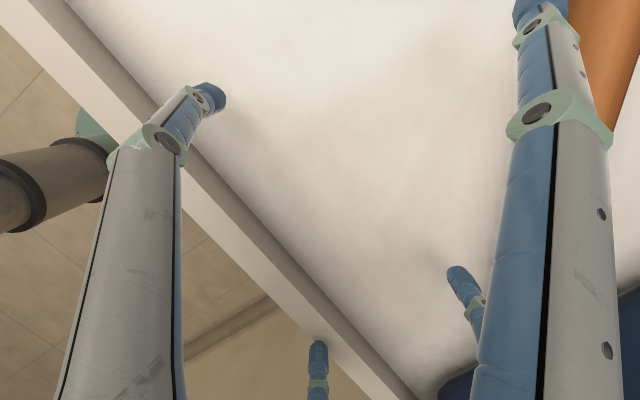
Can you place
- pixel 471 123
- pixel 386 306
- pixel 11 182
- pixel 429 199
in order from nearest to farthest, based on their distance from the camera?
1. pixel 471 123
2. pixel 429 199
3. pixel 386 306
4. pixel 11 182

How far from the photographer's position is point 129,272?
0.140 feet

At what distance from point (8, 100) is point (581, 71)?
5.488 feet

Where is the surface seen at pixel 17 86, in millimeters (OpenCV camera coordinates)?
(-1189, -446, 1018)

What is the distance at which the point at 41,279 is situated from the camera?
53.32 inches

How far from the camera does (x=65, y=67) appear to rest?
0.446 ft

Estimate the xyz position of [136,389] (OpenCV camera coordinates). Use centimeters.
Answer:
(-2.4, 2.4, 3.3)

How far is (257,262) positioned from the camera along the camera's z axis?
0.592 feet

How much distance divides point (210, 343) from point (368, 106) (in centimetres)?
161.2

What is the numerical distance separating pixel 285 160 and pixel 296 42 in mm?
74

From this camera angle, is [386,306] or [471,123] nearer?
[471,123]

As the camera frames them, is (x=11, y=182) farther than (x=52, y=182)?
No

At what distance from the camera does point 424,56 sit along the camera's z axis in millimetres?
161

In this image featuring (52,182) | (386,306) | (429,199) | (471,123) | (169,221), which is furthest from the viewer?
(52,182)

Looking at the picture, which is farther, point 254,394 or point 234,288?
point 234,288

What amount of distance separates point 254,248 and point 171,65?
0.419ft

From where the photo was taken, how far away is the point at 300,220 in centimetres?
20.2

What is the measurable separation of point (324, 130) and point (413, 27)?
80mm

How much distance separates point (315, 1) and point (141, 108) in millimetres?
120

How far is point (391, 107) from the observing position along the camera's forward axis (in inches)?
6.76

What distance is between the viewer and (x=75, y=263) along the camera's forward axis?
131.9 centimetres

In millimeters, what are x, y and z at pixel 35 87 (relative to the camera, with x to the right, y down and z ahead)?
(-1119, -443, 1019)

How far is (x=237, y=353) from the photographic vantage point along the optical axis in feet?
3.967
